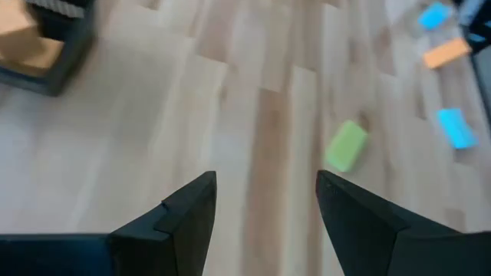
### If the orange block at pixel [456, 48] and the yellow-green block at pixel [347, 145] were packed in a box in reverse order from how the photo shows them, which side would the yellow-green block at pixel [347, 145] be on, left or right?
right

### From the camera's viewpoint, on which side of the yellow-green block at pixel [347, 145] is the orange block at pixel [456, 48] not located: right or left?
left

